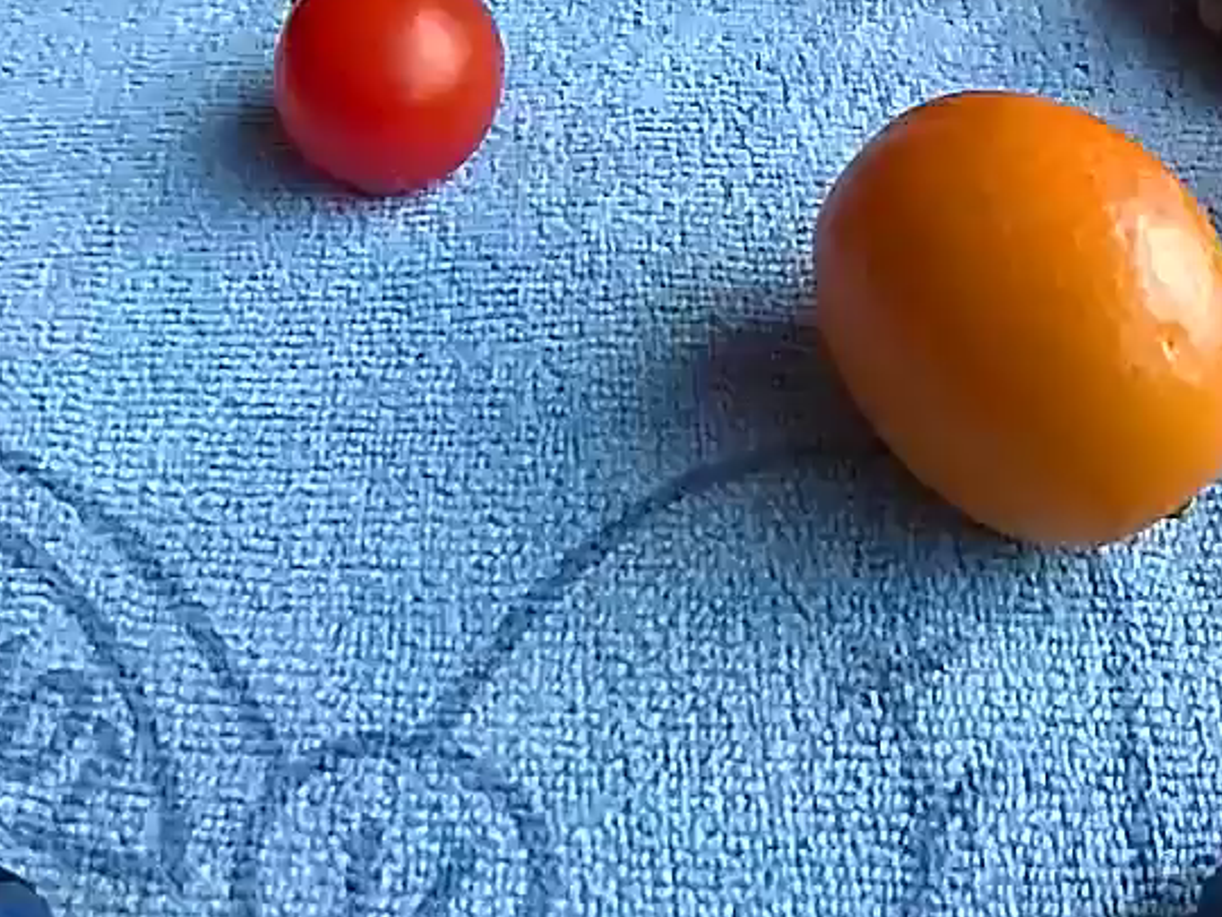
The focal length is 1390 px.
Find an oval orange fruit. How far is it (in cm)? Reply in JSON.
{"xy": [1033, 306], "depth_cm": 10.8}
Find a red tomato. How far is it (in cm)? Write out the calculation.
Position in the image: (390, 50)
Edges: (276, 56), (497, 94)
Size in pixels = √((497 − 276)² + (94 − 56)²) = 224 px
Physical size ≈ 2.5 cm
Distance from the camera = focal length × physical size ÷ size in pixels = 1390 × 2.5 ÷ 224 = 15.5 cm
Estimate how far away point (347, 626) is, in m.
0.126
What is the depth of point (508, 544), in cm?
13.1
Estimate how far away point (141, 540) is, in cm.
13.2
